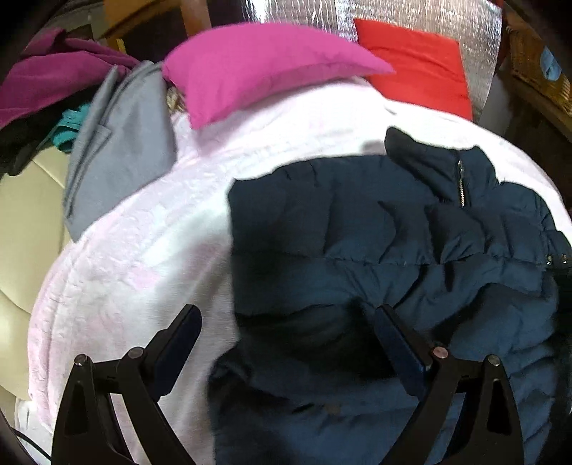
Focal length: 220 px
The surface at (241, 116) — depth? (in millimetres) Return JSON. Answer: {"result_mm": 335}
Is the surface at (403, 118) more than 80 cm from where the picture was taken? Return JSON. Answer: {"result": false}
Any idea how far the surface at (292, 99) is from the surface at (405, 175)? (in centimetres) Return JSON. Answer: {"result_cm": 24.3}
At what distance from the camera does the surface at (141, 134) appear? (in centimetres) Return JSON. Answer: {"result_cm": 30.1}
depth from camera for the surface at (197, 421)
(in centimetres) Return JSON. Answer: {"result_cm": 12.7}
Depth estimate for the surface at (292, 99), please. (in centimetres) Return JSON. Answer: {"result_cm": 32.4}
